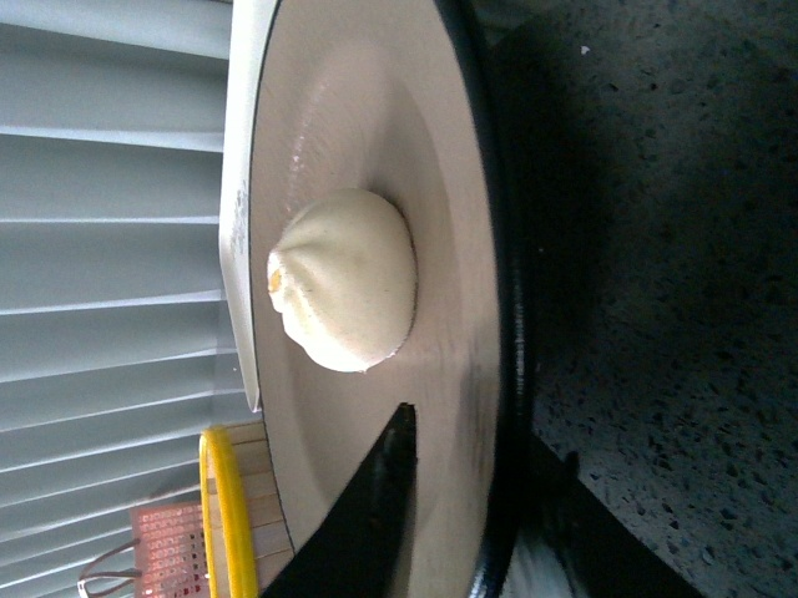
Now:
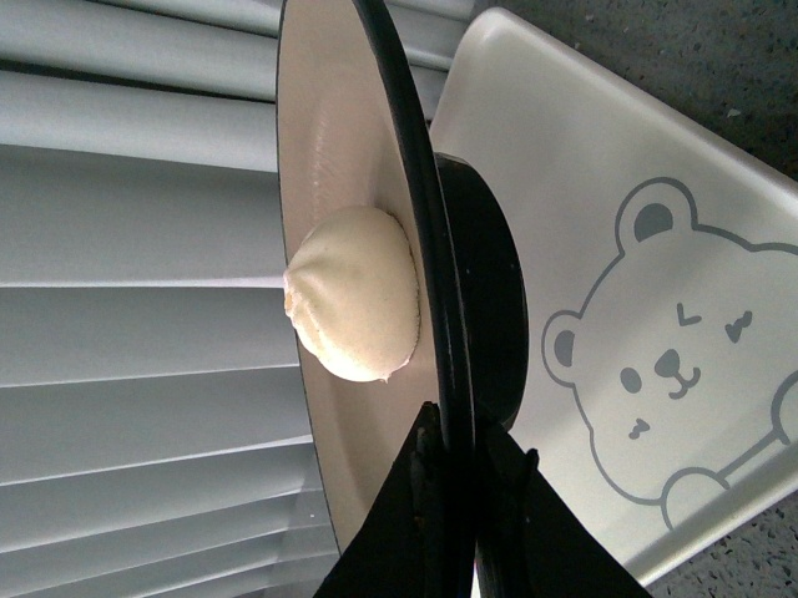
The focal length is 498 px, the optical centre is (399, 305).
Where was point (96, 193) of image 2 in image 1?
out of view
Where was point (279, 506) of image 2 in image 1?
[198, 368]
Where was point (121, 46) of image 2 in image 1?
out of view
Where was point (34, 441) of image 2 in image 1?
out of view
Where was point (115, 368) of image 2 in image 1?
[26, 211]
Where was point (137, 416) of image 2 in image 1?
[55, 267]
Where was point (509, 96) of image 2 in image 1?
out of view
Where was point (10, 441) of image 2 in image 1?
out of view
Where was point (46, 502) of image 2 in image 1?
out of view
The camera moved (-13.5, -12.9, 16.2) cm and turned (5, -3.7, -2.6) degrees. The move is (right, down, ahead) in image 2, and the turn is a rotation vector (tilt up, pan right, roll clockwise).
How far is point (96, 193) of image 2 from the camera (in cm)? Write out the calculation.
Same point in image 1: out of view, so can't triangulate
Depth by eye ≈ 34.0 cm
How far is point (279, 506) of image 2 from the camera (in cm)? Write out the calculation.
Same point in image 1: (198, 368)
Lens distortion: small
Without the rotation = (198, 368) rotated by (-5, 3.7, 2.6) degrees = (228, 402)
Disparity in y = 402 - 506 = -104 px
Pixels from centre = 402 - 305 = 97 px
Depth = (focal length * move down - pixels from centre * move ahead) / disparity = (498 * (-12.9) - 97 * 16.2) / (-104) = (-6424.2 - 1571.4) / (-104) = -7995.6 / (-104) = 76.9 cm
